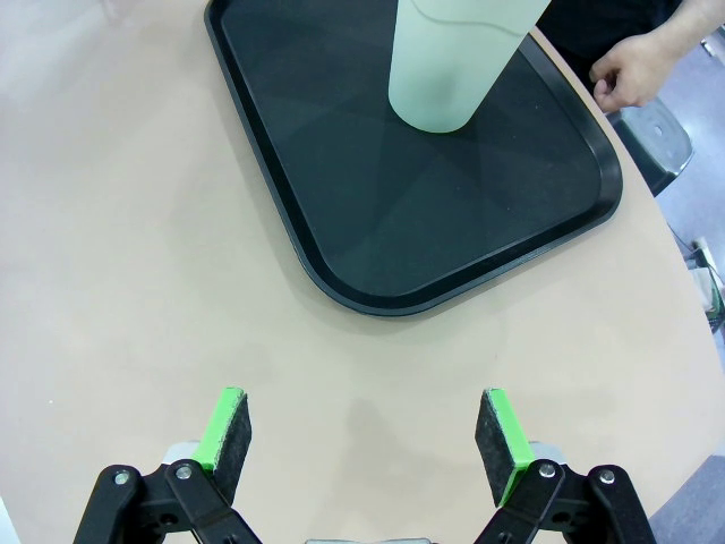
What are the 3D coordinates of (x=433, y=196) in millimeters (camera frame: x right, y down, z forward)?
(47, -58, 273)

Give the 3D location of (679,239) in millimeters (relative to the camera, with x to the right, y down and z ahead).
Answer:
(1242, -167, 1273)

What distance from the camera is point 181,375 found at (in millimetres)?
236

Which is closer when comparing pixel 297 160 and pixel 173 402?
pixel 173 402

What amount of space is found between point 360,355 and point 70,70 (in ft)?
1.237

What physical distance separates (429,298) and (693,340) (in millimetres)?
248

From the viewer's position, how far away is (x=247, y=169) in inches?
10.67

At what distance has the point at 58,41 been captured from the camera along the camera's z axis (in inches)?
11.56

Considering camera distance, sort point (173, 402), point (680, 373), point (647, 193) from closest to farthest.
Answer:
point (173, 402), point (680, 373), point (647, 193)

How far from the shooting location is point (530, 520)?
7.6 centimetres

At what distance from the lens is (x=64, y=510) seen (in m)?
0.203

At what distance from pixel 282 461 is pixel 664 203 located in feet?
5.578

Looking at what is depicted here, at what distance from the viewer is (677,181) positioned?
4.403 ft

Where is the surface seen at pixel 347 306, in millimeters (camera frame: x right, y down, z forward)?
(-10, 14, 241)

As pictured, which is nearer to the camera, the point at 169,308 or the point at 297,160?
the point at 169,308

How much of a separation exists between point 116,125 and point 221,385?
225 millimetres

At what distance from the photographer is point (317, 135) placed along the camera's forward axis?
277 mm

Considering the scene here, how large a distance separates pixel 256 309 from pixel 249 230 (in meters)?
0.053

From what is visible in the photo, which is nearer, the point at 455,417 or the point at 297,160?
the point at 455,417

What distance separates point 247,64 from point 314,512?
0.329 meters

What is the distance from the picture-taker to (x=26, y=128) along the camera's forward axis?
268 mm

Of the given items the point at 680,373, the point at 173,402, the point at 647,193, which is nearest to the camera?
the point at 173,402

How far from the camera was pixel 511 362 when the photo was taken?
254mm
